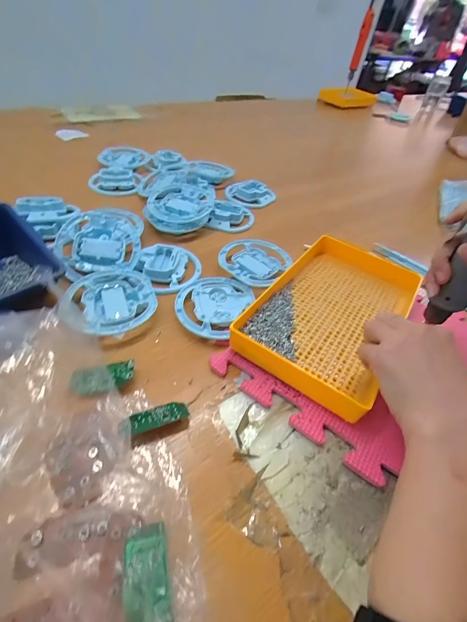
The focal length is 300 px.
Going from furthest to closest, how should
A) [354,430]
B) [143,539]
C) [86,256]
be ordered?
[86,256]
[354,430]
[143,539]

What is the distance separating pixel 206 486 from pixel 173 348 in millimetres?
142

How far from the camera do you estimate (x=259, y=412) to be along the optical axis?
0.944 ft

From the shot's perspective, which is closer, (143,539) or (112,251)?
(143,539)

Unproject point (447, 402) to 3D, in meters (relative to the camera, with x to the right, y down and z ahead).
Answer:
(0.144, 0.062, 0.201)

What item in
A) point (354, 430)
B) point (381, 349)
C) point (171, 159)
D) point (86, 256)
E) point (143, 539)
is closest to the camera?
point (143, 539)

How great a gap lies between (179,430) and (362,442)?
0.165 m

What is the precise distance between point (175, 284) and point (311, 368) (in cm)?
20.5

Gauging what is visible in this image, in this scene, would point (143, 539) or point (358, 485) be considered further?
point (358, 485)

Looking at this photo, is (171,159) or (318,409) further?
(171,159)

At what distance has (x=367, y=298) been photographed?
1.306ft

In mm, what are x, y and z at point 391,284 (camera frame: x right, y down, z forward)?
(220, -37, 416)

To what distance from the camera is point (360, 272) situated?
0.431 m

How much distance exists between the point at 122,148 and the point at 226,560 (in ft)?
2.370

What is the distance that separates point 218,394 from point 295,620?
0.167m

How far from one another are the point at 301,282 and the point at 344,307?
0.065 metres

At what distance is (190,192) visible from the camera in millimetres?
512

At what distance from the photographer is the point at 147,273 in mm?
392

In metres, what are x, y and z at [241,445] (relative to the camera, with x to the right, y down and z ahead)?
(0.007, 0.120, 0.266)

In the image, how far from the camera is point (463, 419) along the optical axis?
7.60 inches

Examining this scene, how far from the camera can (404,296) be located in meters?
0.405

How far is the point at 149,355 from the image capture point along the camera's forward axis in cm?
32.3

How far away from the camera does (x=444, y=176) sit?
979 mm
